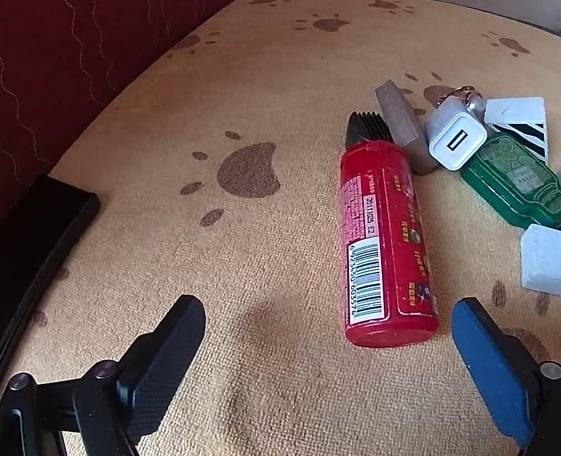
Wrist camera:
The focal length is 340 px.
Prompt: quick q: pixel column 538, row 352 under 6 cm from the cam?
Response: nope

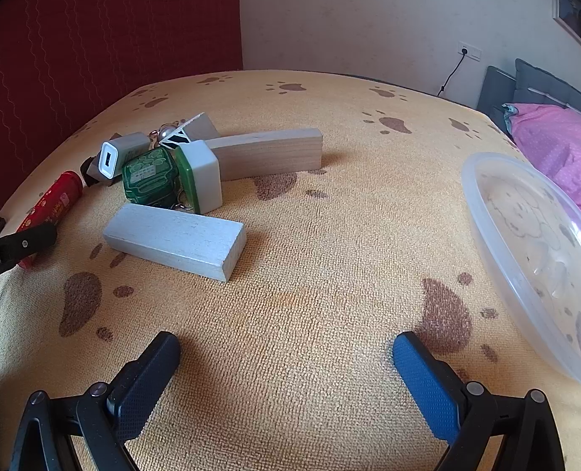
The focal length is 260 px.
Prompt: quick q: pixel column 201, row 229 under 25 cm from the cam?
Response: yep

